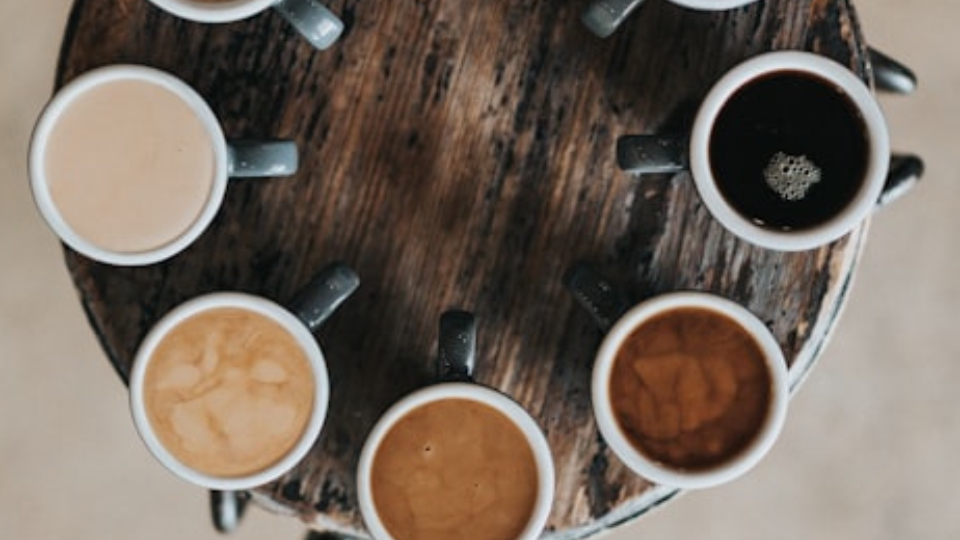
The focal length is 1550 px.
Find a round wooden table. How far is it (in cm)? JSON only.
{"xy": [462, 133], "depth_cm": 72.0}
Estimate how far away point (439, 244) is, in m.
0.72
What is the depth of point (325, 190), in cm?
71.7
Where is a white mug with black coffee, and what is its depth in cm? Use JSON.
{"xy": [780, 150], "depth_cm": 67.7}
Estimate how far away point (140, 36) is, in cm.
71.5
